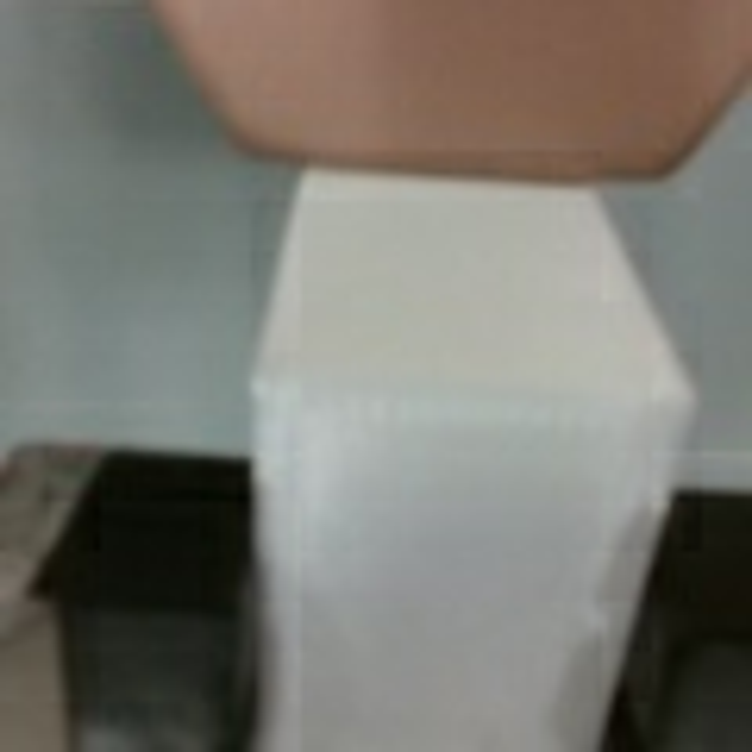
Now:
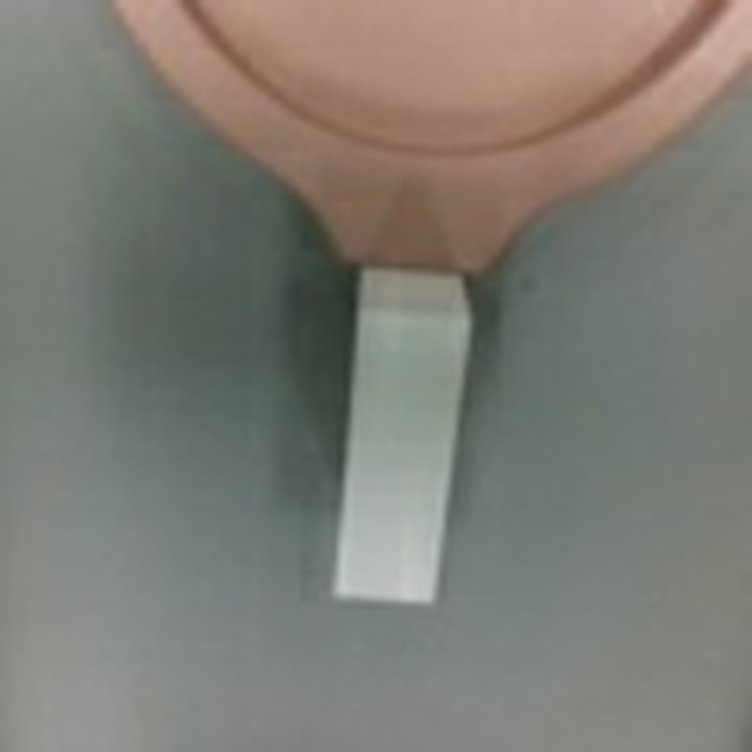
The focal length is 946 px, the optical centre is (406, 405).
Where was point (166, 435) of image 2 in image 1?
out of view
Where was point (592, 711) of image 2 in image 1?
out of view
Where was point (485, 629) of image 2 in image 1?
out of view
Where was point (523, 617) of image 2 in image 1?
out of view
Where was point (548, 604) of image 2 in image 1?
out of view
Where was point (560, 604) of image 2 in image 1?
out of view
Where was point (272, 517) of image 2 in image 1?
out of view
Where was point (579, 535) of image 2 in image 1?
out of view
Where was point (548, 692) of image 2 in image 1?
out of view
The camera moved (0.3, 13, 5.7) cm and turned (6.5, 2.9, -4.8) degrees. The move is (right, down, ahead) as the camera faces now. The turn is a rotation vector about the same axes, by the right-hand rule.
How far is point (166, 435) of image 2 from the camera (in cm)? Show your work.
Match in image 1: out of view, so can't triangulate
Depth ≈ 21.2 cm
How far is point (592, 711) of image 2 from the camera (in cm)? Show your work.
Match in image 1: out of view, so can't triangulate
Depth ≈ 24.3 cm
